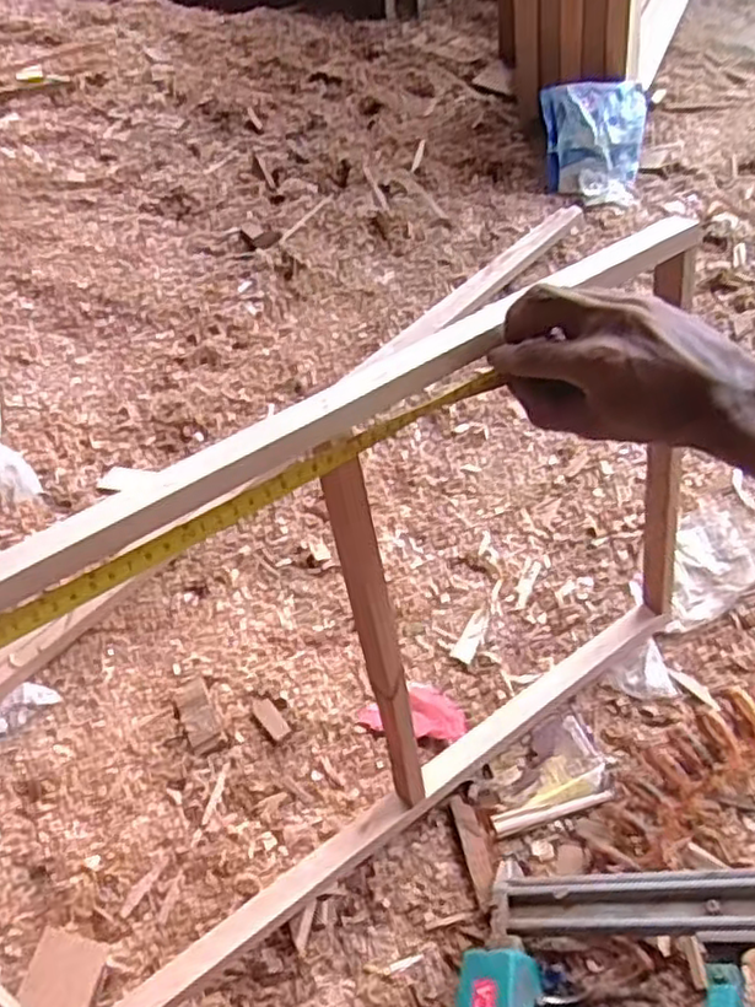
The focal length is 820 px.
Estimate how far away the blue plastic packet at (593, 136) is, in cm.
122.1
